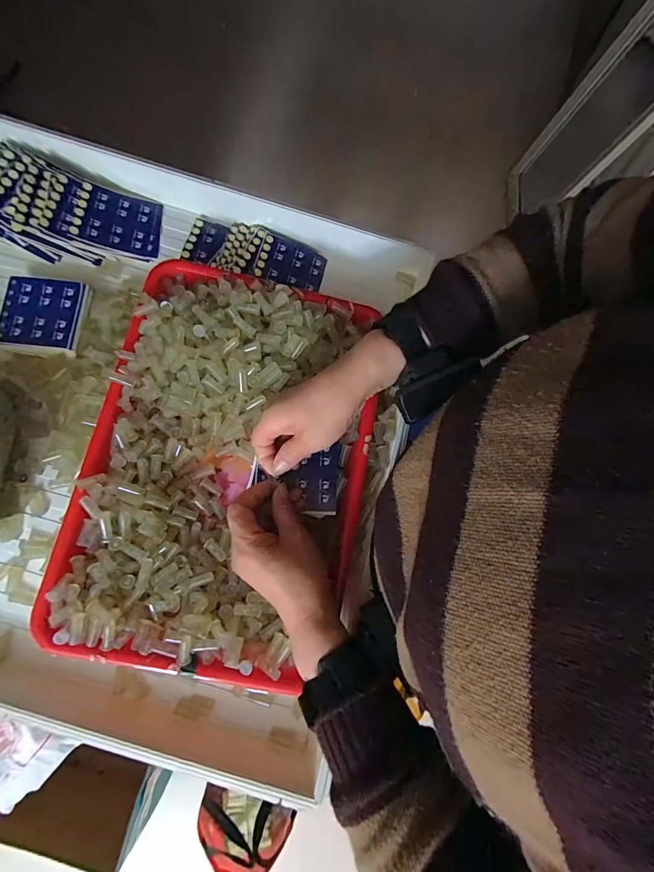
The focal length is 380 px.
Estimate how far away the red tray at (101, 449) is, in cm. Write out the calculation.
Opposite edges: (245, 275), (144, 670)
Actual span ≈ 39.9 cm
Span in the image = √((245 − 144)² + (670 − 275)²) = 408 px
Distance = focal length × actual span / span in the image = 380 × 39.9 / 408 = 37.2 cm
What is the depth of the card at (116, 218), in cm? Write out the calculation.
Opposite edges: (85, 212), (160, 234)
Actual span ≈ 9.4 cm
Span in the image = √((160 − 85)² + (234 − 212)²) = 78 px
Distance = focal length × actual span / span in the image = 380 × 9.4 / 78 = 45.8 cm
